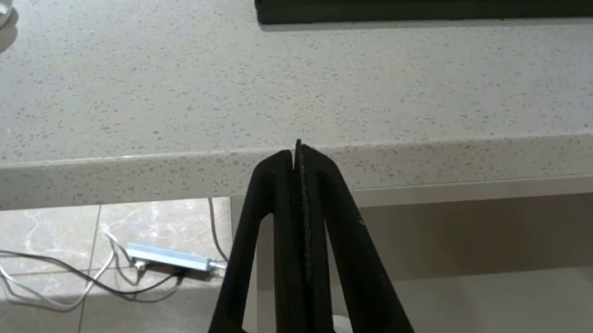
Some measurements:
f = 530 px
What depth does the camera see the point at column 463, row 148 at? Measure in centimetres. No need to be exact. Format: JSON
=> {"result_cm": 35}
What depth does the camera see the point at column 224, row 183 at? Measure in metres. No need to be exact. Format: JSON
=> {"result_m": 0.34}
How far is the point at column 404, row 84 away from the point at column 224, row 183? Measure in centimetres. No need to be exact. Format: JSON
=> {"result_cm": 15}
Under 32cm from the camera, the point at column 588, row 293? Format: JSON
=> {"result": false}
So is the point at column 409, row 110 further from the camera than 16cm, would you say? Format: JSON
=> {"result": true}
